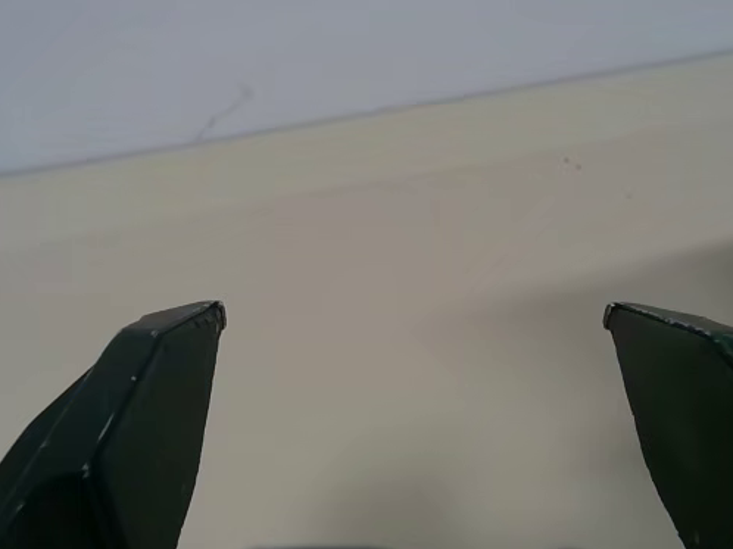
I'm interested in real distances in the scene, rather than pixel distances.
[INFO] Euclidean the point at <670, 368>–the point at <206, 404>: 69 millimetres
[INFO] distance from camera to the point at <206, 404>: 91 millimetres
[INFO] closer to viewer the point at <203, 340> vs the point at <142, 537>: The point at <142, 537>
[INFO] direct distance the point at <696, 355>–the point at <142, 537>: 73 millimetres
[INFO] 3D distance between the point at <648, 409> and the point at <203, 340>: 70 millimetres
